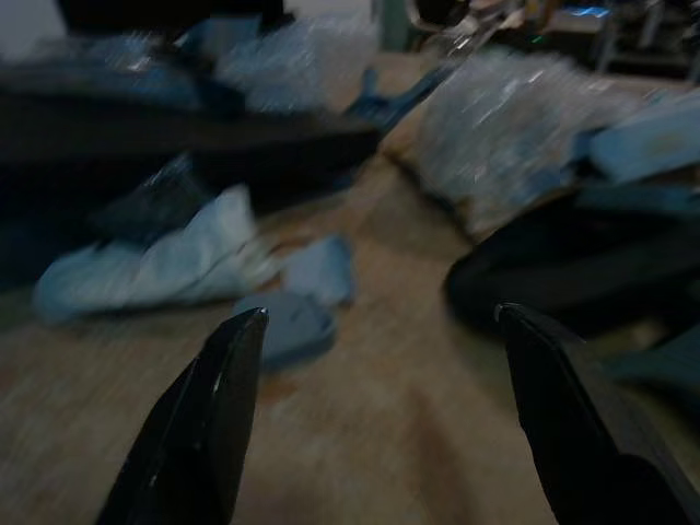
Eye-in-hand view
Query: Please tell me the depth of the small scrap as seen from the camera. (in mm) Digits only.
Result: 196
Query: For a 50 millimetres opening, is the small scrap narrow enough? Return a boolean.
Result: True
